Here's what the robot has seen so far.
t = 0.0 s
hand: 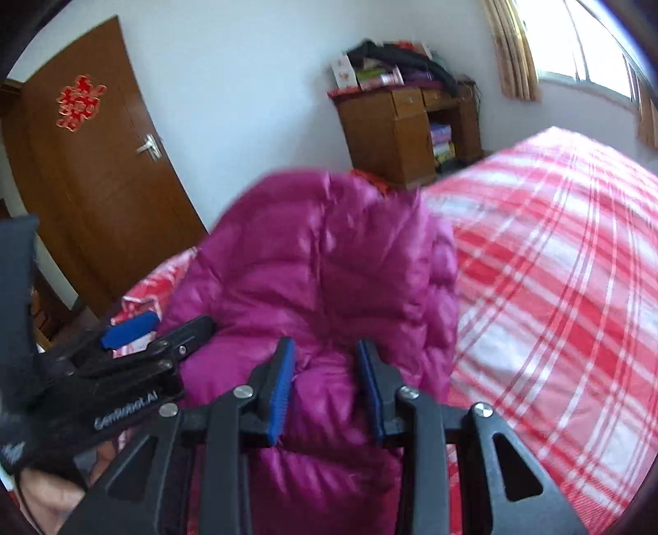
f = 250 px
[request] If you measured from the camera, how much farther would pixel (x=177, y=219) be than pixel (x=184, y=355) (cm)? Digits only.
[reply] 114.5
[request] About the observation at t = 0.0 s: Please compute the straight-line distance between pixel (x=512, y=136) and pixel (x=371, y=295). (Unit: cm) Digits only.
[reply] 228.1
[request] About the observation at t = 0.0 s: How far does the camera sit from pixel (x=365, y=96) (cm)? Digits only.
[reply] 119.9
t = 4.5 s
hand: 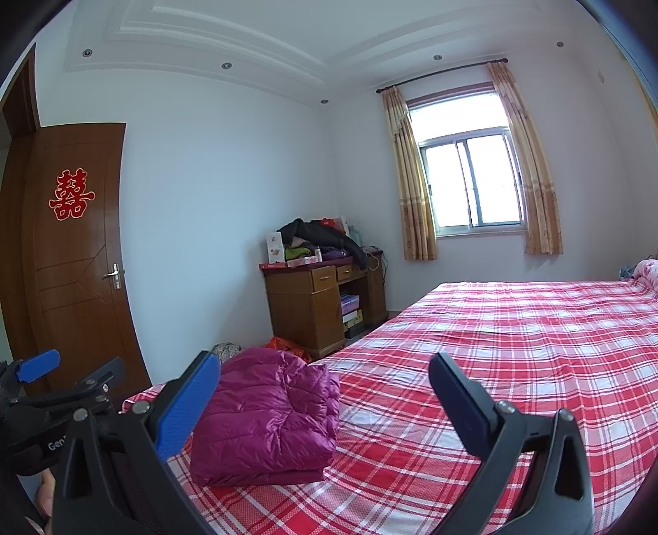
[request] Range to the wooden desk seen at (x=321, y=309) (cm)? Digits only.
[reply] 188.9
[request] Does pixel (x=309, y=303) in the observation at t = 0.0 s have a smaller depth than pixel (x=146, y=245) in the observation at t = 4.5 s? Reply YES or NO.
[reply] YES.
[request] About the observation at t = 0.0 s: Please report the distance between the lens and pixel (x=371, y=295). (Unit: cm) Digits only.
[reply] 12.7
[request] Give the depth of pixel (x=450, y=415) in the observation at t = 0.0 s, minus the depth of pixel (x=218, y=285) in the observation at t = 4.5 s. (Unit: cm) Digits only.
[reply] -178.2
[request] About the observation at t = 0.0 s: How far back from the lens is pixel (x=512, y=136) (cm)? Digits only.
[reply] 133.5
